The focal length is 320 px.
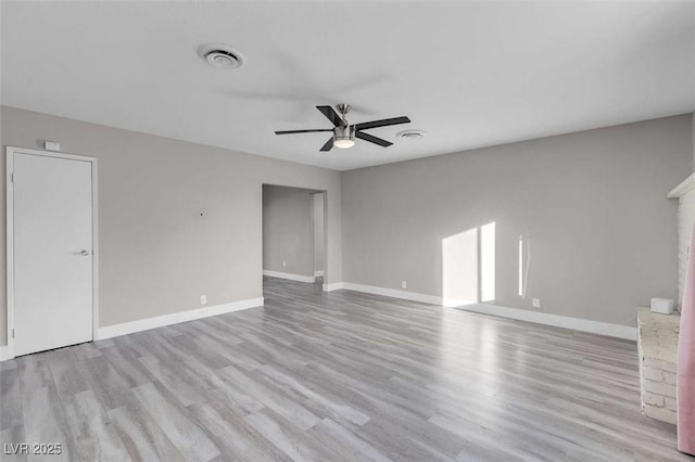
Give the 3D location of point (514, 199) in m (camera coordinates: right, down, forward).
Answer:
(2.48, -0.48, 4.71)

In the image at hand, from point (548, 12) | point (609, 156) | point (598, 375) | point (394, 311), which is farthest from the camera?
point (394, 311)

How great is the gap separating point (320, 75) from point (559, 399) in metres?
3.22

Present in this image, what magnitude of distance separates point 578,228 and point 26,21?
221 inches

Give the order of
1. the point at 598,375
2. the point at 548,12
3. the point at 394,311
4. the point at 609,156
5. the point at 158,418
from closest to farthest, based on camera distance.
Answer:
1. the point at 548,12
2. the point at 158,418
3. the point at 598,375
4. the point at 609,156
5. the point at 394,311

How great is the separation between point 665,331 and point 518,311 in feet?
6.21

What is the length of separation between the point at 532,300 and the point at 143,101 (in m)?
5.39

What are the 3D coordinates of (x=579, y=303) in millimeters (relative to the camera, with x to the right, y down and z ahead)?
(3047, 949, 4168)

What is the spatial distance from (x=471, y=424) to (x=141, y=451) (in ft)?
6.94

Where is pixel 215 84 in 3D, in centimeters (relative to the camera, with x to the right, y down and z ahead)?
(-116, -130, 279)

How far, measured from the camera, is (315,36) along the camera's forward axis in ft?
6.90

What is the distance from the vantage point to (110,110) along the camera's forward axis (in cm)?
341

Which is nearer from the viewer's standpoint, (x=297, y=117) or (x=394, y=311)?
(x=297, y=117)

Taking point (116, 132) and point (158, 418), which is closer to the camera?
point (158, 418)

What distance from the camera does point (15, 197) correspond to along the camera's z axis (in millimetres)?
3361

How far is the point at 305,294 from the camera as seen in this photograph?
21.3 feet

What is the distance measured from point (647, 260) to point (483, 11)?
12.0 feet

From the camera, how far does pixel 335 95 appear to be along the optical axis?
303 centimetres

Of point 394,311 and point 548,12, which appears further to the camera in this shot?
point 394,311

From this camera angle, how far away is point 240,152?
527 cm

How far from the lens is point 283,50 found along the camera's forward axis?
2.26 meters

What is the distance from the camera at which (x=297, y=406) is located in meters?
2.41

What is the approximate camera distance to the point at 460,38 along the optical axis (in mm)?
2129
